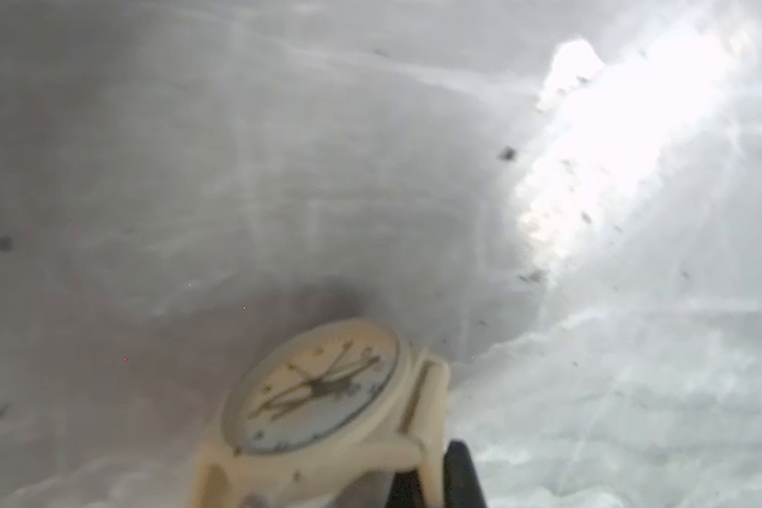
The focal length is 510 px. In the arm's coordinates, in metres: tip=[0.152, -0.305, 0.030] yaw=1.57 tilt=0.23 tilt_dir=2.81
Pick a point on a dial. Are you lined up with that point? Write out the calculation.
Dial: at (313, 393)
Where the gripper would land: (433, 408)
Offset right in the image ≈ -0.022 m
Offset up in the image ≈ 0.015 m
Image right, in the arm's axes = (cos(yaw), sin(yaw)) = (cos(1.57), sin(1.57)) = (0.001, 1.000)
Image up, in the arm's axes = (-sin(yaw), cos(yaw)) = (-1.000, 0.001)
Move = offset right × image right + offset up × image up = -0.022 × (0.001, 1.000) + 0.015 × (-1.000, 0.001) = (-0.015, -0.022) m
New position = tip + move = (0.152, -0.305) + (-0.015, -0.022) = (0.137, -0.327) m
Distance to move = √((-0.015)² + (-0.022)²) = 0.027 m
Lined up (within 0.02 m)? 0.027 ≥ 0.02, so no
